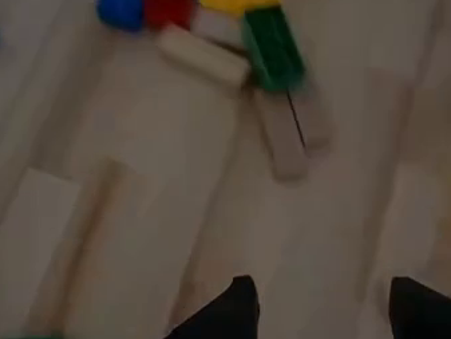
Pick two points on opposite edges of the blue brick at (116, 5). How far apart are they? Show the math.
Real size ≈ 3.4 cm
Edges: (98, 5), (143, 7)
Size in pixels = sqrt((143 - 98)^2 + (7 - 5)^2) = 45 px
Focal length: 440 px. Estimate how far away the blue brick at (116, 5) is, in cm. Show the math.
Depth = focal length * real size / size in pixels = 440 * 3.4 / 45 = 33.2 cm
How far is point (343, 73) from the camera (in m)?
0.377
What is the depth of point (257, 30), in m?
0.332
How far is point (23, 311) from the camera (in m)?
0.300
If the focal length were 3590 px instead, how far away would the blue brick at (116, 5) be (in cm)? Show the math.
Depth = focal length * real size / size in pixels = 3590 * 3.4 / 45 = 271.2 cm
